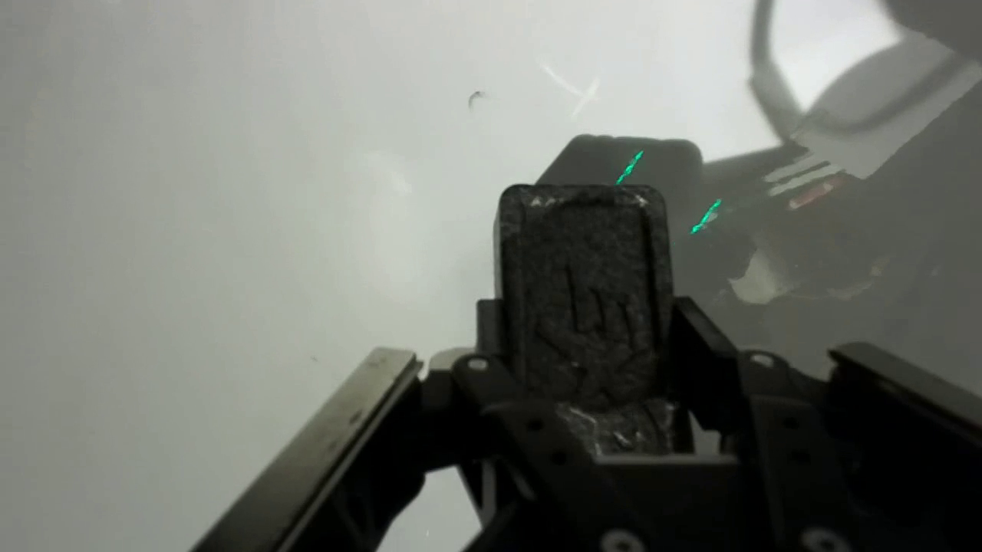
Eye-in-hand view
What distance is the eraser from the camera at?
a) 76 mm
b) 159 mm
b
Tell me if the eraser would slide into a 20 mm opening without touching the sides.
a) No
b) Yes
a
